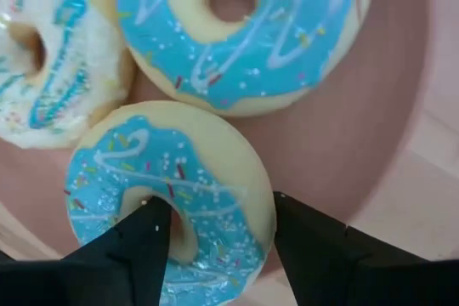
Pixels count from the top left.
Prompt: Fingertips: closer than 6 centimeters to the pink plate at (397, 102)?
A: No
B: Yes
Response: A

